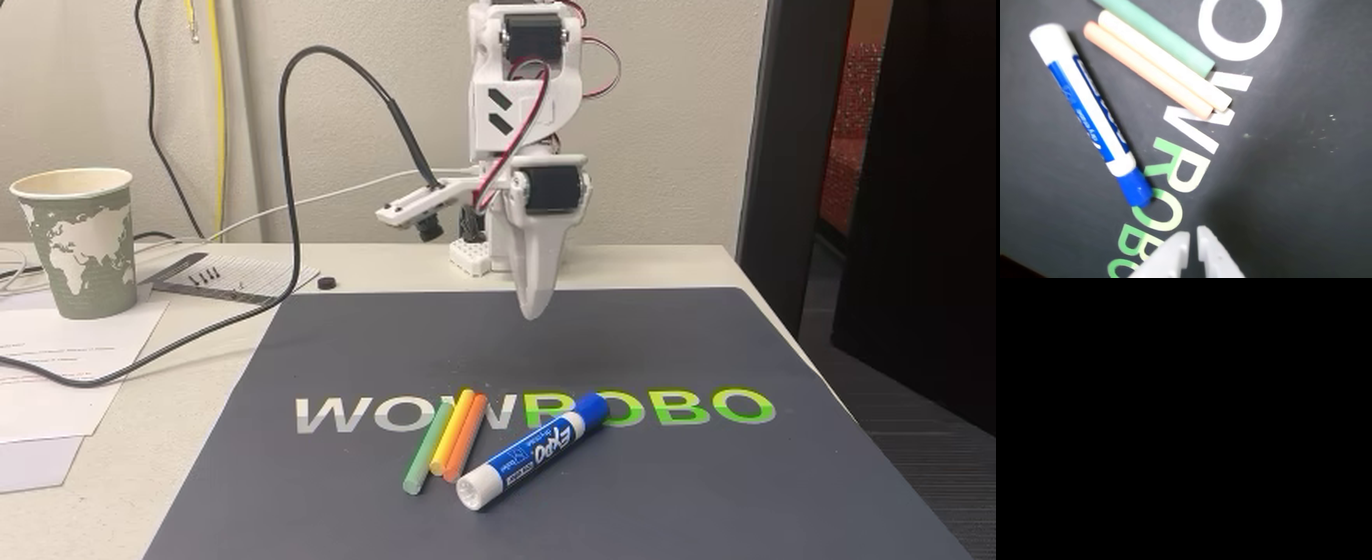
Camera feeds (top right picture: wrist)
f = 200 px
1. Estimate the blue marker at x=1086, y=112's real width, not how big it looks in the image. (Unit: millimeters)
17 millimeters.
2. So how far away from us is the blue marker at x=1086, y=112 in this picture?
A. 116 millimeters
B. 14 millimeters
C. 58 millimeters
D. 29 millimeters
A
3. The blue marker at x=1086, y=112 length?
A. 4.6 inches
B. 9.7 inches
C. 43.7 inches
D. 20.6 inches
A
